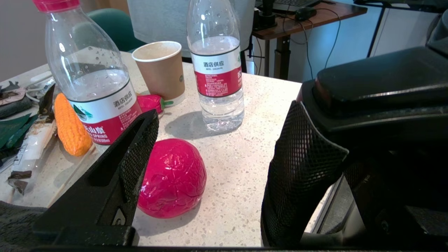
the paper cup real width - 0.066 m
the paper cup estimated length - 0.099 m
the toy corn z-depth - 0.320 m
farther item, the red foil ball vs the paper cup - The paper cup
